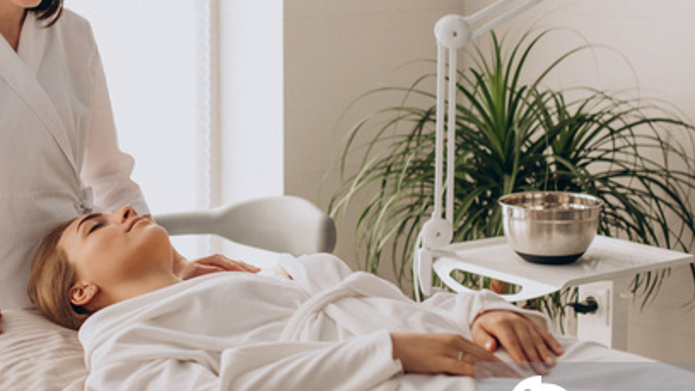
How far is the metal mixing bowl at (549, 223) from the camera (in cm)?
249.8
